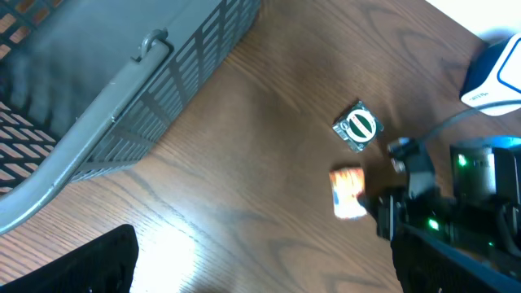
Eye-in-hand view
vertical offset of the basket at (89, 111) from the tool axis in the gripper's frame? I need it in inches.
The gripper's vertical error to the basket at (89, 111), expressed in its own frame, is 0.8in up.

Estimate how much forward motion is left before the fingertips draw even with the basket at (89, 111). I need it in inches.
Projected onto the approach axis, the distance from the fingertips to the basket at (89, 111) comes to 3.4in.

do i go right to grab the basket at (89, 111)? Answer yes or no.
No

